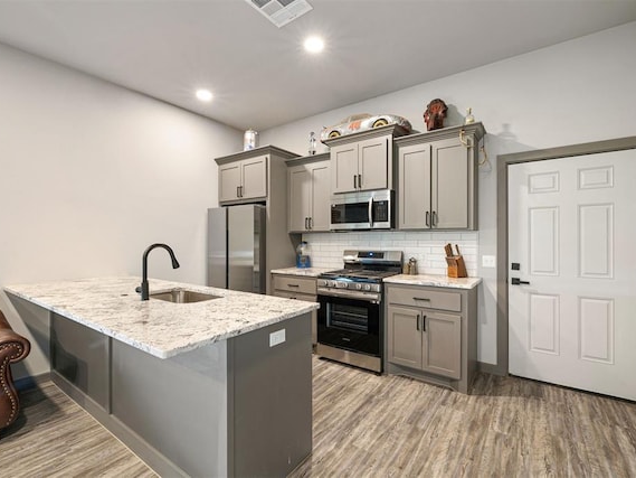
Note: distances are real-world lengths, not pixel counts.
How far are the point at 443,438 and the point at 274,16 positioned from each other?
3231mm

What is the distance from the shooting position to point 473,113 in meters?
3.12

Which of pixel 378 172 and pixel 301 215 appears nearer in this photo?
pixel 378 172

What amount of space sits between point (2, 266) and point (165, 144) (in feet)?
6.53

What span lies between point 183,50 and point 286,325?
2.63 m

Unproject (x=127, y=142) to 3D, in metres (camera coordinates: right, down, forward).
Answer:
(-2.11, -1.07, 3.54)

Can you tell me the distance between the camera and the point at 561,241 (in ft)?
8.87

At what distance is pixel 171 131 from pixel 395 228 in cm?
297

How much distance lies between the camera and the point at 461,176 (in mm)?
2894

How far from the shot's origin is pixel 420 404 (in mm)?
2490

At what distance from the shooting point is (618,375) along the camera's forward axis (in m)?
2.48

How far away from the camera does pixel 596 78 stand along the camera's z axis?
257 centimetres

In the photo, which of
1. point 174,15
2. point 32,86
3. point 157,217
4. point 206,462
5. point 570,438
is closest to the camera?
point 206,462

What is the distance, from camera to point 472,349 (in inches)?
110

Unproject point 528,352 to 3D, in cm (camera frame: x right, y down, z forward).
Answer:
(194, 104, 286)

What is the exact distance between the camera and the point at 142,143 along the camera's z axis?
12.0ft

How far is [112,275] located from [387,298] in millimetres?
2878

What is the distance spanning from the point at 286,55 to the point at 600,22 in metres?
2.56

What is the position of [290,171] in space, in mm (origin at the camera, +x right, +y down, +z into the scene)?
(-367, -891, 4187)

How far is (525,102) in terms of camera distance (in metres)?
2.87

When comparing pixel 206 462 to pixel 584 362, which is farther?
pixel 584 362

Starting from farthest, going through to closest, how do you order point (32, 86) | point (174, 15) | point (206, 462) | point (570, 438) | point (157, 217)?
point (157, 217) > point (32, 86) > point (174, 15) > point (570, 438) > point (206, 462)

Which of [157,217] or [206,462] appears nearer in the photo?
[206,462]
